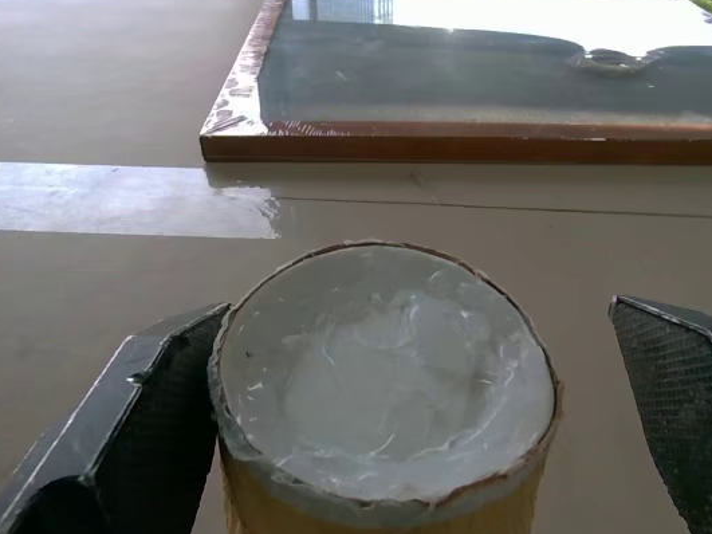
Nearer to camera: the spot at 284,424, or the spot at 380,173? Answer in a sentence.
That's the spot at 284,424.
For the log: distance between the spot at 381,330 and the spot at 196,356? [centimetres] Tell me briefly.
Estimated: 3.0 cm.
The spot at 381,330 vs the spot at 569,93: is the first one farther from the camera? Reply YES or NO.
NO
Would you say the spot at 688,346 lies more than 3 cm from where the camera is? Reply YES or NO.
YES
